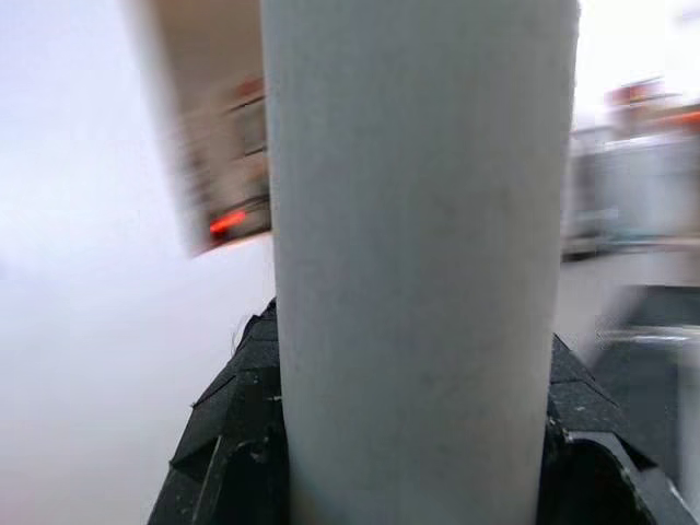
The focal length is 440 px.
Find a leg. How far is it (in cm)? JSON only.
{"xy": [421, 252], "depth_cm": 5.3}
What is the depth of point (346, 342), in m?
0.054
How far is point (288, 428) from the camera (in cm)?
6.1
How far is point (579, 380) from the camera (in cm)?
6.9
